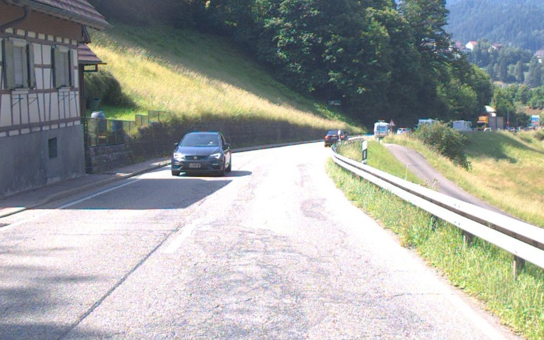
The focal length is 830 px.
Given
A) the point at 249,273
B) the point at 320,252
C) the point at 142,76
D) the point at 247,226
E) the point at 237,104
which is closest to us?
the point at 249,273

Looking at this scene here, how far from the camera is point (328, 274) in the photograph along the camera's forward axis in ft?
30.3

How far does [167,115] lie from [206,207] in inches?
1195

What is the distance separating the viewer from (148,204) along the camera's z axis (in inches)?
673

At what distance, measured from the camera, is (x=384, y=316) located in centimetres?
707

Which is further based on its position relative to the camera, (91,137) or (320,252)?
(91,137)

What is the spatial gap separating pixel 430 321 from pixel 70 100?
60.6 feet

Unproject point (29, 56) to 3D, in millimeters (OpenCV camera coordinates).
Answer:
(-5804, -2594, 19773)

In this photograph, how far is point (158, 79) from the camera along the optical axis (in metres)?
61.5

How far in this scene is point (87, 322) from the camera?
6602 mm

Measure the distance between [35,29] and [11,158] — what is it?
3.61 m

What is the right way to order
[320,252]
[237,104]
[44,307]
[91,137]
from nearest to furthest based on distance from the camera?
[44,307]
[320,252]
[91,137]
[237,104]

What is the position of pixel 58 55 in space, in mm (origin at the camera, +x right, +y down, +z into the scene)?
(-5741, -2922, 22202)

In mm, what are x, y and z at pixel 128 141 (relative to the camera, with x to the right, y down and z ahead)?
(-5998, -1140, 34819)

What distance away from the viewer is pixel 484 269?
28.2ft

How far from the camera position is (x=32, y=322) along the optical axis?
6.61 meters

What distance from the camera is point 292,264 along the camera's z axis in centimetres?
971

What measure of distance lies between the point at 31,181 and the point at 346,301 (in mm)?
13672

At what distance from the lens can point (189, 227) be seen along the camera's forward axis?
13223mm

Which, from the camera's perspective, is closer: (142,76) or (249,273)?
(249,273)

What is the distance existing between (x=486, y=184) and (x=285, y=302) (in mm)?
60656

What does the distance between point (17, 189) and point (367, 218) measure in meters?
8.16

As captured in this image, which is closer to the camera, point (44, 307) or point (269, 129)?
point (44, 307)
